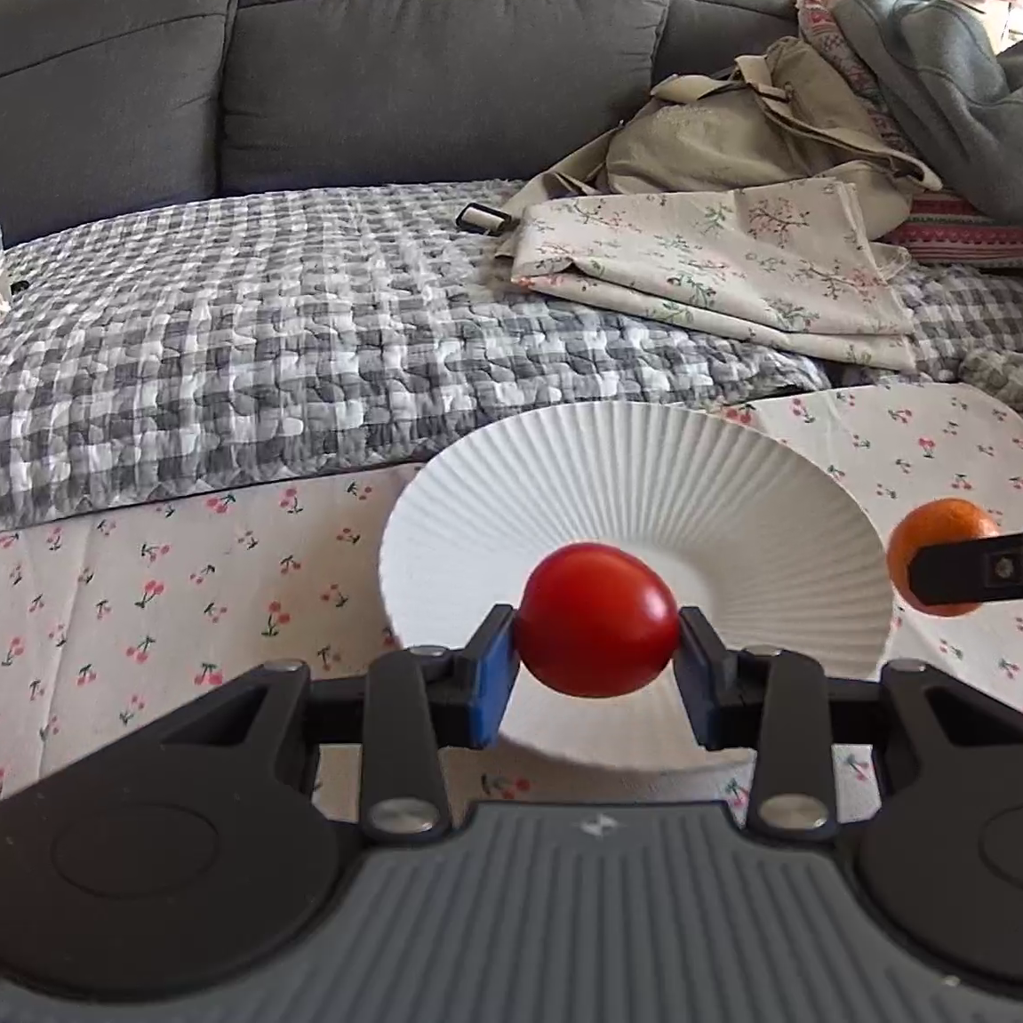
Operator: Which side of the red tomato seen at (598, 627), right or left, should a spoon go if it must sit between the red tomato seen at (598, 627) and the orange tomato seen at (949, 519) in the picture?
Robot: right
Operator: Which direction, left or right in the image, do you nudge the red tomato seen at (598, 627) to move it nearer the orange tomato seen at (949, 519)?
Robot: right
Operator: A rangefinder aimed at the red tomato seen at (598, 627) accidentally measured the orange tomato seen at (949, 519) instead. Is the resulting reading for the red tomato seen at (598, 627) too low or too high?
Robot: too high
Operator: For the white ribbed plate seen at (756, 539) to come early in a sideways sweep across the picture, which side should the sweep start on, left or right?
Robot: right
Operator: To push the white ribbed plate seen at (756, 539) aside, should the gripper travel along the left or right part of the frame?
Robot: right
